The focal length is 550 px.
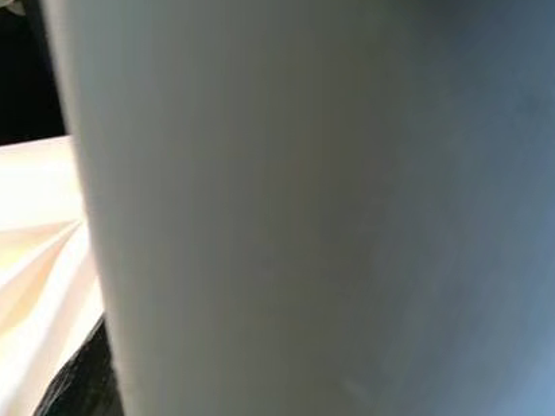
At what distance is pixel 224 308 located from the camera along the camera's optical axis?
56 mm

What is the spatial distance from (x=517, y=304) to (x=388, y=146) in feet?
0.07

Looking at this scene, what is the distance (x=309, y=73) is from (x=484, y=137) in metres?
0.02

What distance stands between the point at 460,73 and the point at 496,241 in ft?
0.06

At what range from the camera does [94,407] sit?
0.07m

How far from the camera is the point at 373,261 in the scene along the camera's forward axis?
5.4 centimetres

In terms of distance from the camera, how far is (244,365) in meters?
0.06

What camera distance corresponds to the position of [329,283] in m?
0.06

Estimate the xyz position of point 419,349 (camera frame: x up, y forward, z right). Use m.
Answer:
(-0.015, 0.057, 0.015)

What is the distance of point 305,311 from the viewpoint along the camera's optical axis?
0.06 m

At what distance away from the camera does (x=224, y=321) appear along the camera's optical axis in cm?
5.7

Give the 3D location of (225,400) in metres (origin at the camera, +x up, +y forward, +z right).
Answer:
(-0.021, 0.060, -0.006)

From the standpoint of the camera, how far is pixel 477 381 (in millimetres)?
59

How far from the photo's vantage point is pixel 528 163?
0.168 feet

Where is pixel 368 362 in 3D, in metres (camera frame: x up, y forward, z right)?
(-0.016, 0.058, 0.010)

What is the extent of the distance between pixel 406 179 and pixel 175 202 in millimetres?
22
